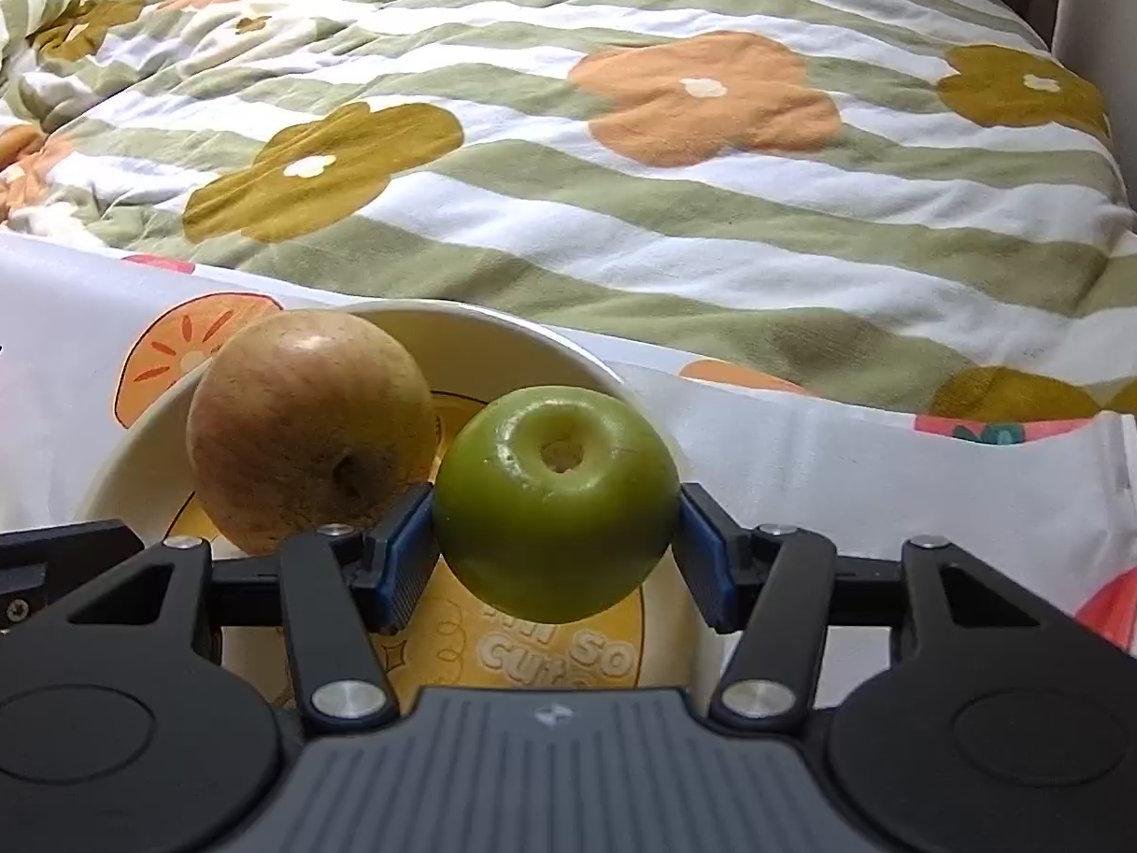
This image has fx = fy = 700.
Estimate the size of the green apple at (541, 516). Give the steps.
True size ≈ 4.6 cm
Endpoints: (468, 590), (643, 415)
Size in the image = sqrt((643 - 468)^2 + (590 - 415)^2) = 247 px
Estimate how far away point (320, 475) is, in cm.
15.6
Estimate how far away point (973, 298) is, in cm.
46.5
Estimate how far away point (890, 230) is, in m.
0.531
